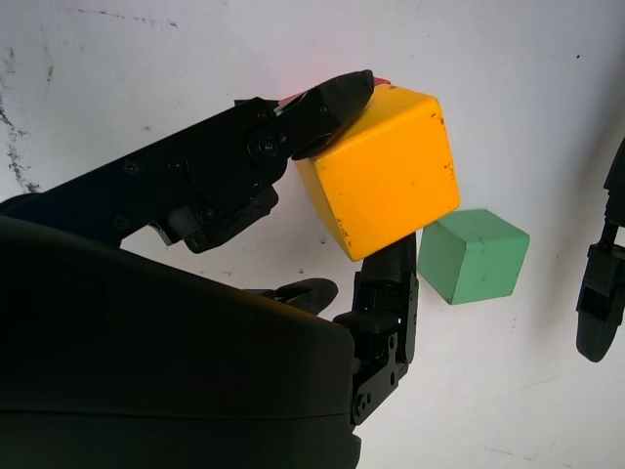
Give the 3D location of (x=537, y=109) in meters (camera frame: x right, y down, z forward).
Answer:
(0.147, -0.085, 0.257)

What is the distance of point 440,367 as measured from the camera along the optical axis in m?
0.353

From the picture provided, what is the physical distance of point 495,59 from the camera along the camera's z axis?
23.2 cm

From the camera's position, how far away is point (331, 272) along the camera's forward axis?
0.267 metres

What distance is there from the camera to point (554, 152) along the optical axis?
0.279m

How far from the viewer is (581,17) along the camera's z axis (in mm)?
236

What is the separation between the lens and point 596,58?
0.829 feet

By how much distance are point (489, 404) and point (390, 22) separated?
0.385m

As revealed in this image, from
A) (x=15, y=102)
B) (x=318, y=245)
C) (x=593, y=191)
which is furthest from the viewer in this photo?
(x=593, y=191)

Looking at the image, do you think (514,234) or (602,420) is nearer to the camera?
(514,234)

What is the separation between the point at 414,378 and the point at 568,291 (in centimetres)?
16.8

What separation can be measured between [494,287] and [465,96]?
0.410ft

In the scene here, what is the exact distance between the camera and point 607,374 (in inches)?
18.02

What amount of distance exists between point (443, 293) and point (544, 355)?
224 mm

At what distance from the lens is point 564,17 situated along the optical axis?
0.764 feet

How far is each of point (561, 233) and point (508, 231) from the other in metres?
0.105

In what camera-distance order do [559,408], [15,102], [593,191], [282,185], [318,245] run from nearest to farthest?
[15,102] → [282,185] → [318,245] → [593,191] → [559,408]

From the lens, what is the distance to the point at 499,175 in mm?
273

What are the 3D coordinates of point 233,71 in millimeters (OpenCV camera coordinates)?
(-44, -83, 193)

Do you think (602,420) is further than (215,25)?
Yes

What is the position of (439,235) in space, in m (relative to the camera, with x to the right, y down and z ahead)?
(0.079, 0.000, 0.255)

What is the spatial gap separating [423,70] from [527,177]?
12.2 cm

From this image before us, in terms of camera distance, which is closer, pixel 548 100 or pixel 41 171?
pixel 41 171
